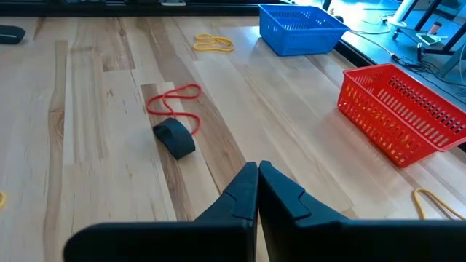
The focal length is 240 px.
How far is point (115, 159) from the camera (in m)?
0.238
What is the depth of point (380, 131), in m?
0.304
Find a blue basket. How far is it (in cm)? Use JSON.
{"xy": [301, 31], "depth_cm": 41.0}
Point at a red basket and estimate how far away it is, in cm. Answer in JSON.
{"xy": [374, 98], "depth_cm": 29.3}
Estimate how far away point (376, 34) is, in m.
3.147
